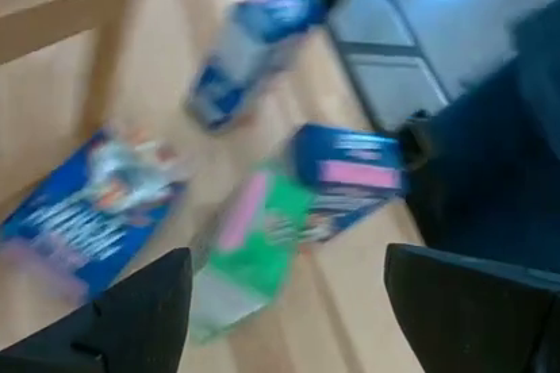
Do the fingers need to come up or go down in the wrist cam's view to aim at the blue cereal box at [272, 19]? up
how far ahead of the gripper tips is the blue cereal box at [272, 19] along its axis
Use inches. 9.3
